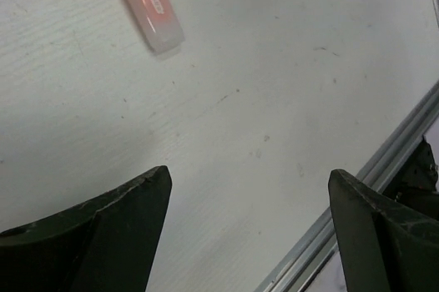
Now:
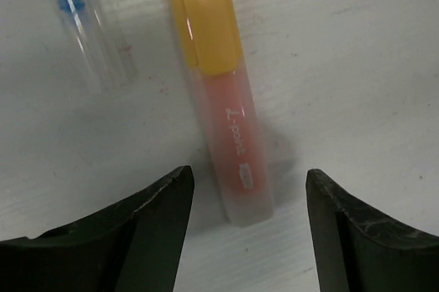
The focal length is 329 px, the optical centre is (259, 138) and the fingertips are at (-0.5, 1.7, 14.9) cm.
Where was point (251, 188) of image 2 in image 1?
[163, 13]
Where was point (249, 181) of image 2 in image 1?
[160, 7]
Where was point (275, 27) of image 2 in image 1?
out of view
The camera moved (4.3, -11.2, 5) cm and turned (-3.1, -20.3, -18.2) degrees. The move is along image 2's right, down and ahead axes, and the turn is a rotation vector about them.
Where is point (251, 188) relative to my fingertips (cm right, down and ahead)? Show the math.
In image 1: (163, 13)
Lens distortion: small
Corrected for the turn = (163, 13) rotated by (3.1, 20.3, 18.2) degrees = (326, -11)
Shift in y = -11 − 188 = -199 px
Pixels from centre = -11 − 138 = -149 px
Depth = (focal length × move down − pixels from centre × move ahead) ÷ shift = (329 × (-11.2) − (-149) × 5) ÷ (-199) = (-3684.8 − (-745)) ÷ (-199) = -2939.8 ÷ (-199) = 14.8 cm
Right of the camera = (x − centre x) × depth ÷ focal length = (251 − 259) × 14.8 ÷ 329 = -0.4 cm
Down from the camera = (y − centre y) × depth ÷ focal length = (188 − 138) × 14.8 ÷ 329 = 2.2 cm
From the fingertips = (right, down, depth) − fingertips = (-0.4, 2.2, 14.8) − (-0.5, 1.7, 14.9) = (0.1, 0.5, -0.1) cm
Between the fingers? yes
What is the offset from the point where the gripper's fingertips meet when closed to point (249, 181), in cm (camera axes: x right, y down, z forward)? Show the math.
In image 1: (160, 7)
Lens distortion: small
Corrected for the turn = (160, 7) rotated by (3.1, 20.3, 18.2) degrees = (325, -17)
Shift in y = -17 − 181 = -198 px
Pixels from centre = -17 − 138 = -155 px
Depth = (focal length × move down − pixels from centre × move ahead) ÷ shift = (329 × (-11.2) − (-155) × 5) ÷ (-198) = (-3684.8 − (-775)) ÷ (-198) = -2909.8 ÷ (-198) = 14.7 cm
Right of the camera = (x − centre x) × depth ÷ focal length = (249 − 259) × 14.7 ÷ 329 = -0.4 cm
Down from the camera = (y − centre y) × depth ÷ focal length = (181 − 138) × 14.7 ÷ 329 = 1.9 cm
From the fingertips = (right, down, depth) − fingertips = (-0.4, 1.9, 14.7) − (-0.5, 1.7, 14.9) = (0.1, 0.2, -0.2) cm
Between the fingers? yes
